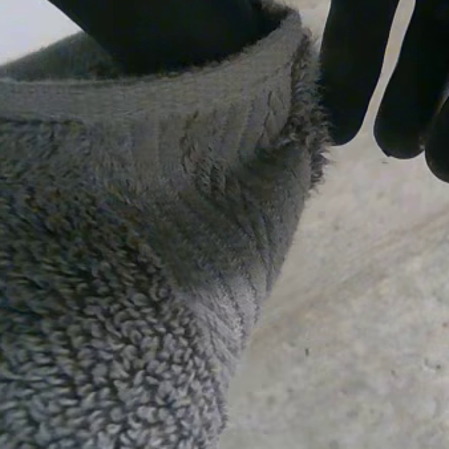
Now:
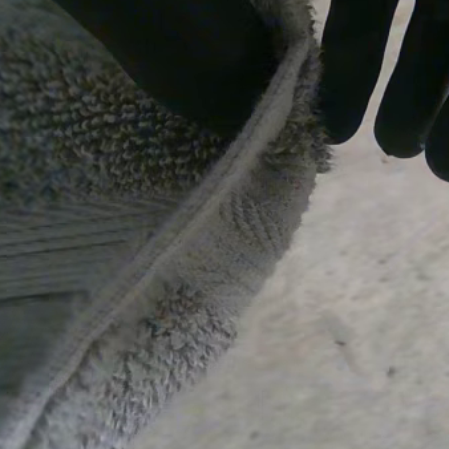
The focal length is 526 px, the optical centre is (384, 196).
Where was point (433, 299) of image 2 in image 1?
out of view
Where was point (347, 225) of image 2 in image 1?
out of view
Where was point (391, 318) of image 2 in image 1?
out of view
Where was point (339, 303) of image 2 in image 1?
out of view
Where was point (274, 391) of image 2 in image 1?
out of view
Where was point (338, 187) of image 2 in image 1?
out of view
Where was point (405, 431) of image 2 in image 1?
out of view
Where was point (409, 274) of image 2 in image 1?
out of view
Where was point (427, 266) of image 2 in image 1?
out of view
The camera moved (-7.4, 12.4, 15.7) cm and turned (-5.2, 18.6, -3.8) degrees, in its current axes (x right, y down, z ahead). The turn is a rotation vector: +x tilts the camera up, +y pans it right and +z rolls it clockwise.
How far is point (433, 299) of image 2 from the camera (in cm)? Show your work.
Same point in image 1: out of view, so can't triangulate
Estimated depth ≈ 60.5 cm
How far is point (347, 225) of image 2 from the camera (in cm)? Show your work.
Same point in image 1: out of view, so can't triangulate
Estimated depth ≈ 59.7 cm
